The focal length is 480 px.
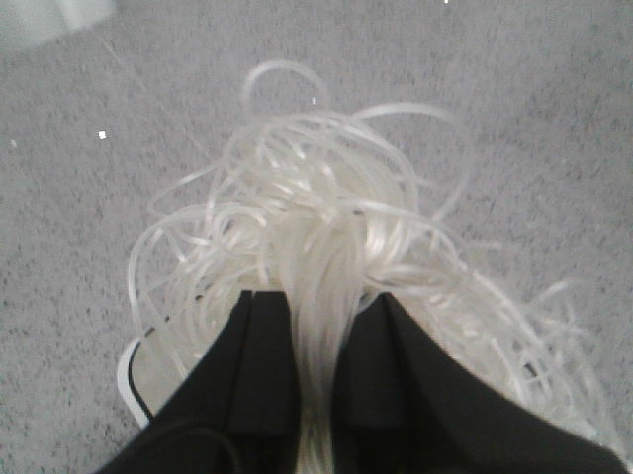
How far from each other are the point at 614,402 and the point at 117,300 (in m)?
0.259

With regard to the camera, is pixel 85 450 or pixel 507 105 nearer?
pixel 85 450

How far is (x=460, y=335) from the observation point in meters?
0.154

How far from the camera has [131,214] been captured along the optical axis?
29.8 cm

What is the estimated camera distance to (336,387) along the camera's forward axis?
0.304 ft

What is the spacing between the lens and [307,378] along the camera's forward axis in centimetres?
9.9

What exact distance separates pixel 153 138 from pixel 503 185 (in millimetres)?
237

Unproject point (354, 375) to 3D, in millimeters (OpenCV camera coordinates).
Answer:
(7, 29, 87)

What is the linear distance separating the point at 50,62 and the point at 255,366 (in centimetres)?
38.3

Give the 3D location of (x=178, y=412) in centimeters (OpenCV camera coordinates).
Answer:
(-2.1, 3.0, 7.4)

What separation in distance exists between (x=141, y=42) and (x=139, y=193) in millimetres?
157

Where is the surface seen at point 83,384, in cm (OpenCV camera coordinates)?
(-11.4, 8.3, 23.9)

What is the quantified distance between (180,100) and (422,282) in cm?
27.4

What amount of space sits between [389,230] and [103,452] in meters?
0.178

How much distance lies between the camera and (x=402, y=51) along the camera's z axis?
39.7 cm

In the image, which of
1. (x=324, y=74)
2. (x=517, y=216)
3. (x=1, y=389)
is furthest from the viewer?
(x=324, y=74)

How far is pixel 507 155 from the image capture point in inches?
13.05

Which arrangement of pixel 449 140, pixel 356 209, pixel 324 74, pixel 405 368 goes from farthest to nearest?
pixel 324 74 > pixel 449 140 > pixel 356 209 > pixel 405 368

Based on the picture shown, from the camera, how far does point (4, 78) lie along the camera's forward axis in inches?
14.51

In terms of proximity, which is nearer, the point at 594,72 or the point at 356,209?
the point at 356,209

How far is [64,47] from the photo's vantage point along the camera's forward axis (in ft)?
1.282

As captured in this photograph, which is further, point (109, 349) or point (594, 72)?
point (594, 72)

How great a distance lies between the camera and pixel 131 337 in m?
0.253
